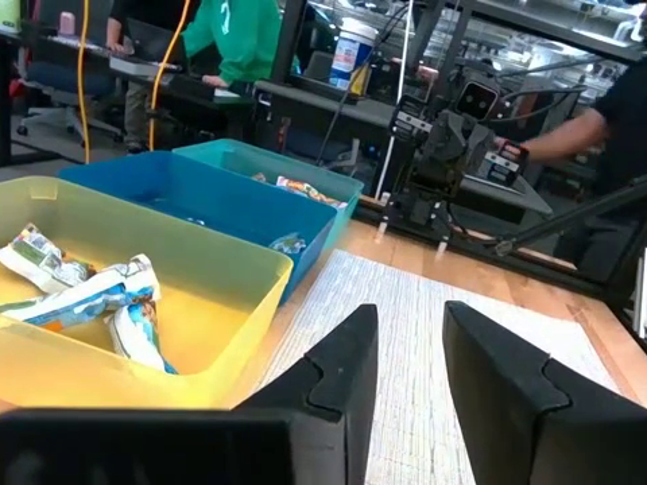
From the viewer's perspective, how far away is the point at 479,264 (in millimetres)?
730

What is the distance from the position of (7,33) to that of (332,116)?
6.149 feet

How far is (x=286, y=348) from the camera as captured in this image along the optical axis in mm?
390

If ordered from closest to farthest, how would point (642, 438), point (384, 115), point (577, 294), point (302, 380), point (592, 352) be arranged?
1. point (642, 438)
2. point (302, 380)
3. point (592, 352)
4. point (577, 294)
5. point (384, 115)

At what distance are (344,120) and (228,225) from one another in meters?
0.55

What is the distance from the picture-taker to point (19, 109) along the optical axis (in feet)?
11.27

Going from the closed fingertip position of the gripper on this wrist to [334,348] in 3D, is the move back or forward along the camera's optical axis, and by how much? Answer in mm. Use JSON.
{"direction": "back", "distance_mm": 32}

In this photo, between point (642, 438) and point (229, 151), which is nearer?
point (642, 438)

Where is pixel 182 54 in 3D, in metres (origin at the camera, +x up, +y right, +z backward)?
(1.029, -0.764, -2.460)

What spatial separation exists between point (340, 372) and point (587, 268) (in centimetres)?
89.6

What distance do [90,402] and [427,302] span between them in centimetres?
38.8

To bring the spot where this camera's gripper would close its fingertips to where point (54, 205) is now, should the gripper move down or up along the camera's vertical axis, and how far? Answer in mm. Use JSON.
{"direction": "up", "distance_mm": 55}

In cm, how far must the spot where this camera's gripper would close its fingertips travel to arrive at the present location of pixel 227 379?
21.8

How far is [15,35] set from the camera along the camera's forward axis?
6.835 feet

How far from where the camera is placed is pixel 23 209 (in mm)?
420

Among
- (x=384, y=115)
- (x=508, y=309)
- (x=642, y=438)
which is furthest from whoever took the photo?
(x=384, y=115)

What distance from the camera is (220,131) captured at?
7.200 feet

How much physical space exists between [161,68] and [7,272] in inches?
75.97

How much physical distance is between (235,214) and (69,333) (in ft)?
0.97

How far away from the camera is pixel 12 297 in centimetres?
36.6

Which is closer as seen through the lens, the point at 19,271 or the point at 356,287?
the point at 19,271

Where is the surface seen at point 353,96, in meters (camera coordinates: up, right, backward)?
(0.409, 0.087, -1.222)

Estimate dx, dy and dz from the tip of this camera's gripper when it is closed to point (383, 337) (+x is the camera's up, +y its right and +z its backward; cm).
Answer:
(-7.7, 4.2, -33.5)

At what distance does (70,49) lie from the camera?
203.3 centimetres

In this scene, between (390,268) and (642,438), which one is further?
(390,268)

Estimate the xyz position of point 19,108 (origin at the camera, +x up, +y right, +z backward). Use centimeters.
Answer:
(99.7, -224.8, -343.6)

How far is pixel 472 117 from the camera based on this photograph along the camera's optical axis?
587 mm
